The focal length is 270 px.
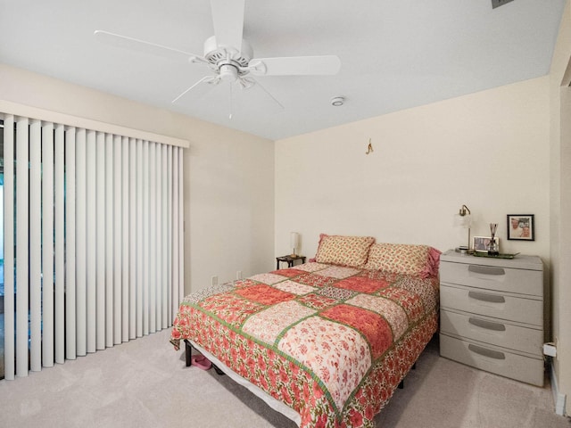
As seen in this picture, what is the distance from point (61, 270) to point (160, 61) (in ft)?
6.32

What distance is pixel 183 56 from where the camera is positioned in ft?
4.99

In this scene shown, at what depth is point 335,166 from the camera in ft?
12.1

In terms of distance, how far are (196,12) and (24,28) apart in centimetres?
114

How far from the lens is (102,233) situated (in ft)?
8.32

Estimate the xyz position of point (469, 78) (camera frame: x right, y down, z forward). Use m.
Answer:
(1.60, -1.18, 2.34)

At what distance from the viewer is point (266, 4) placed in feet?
4.88

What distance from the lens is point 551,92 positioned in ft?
6.98

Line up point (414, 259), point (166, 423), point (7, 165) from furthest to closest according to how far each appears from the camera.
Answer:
point (414, 259), point (7, 165), point (166, 423)

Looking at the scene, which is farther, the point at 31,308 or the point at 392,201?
the point at 392,201

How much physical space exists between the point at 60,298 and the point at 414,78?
3.58 meters

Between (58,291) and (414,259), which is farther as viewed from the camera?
(414,259)

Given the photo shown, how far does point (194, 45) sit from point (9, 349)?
8.86 feet

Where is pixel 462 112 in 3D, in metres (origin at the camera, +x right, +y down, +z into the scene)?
(1.78, -1.02, 2.70)

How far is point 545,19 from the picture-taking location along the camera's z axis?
1602 mm

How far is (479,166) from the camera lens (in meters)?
2.61

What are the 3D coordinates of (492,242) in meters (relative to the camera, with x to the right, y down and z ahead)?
(1.88, 0.26, 2.44)

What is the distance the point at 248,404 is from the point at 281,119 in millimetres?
2937

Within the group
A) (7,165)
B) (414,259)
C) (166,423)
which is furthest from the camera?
(414,259)

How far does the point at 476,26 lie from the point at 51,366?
4.03m

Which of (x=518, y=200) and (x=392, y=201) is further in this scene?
(x=392, y=201)

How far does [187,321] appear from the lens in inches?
81.7

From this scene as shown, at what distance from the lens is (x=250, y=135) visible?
400cm
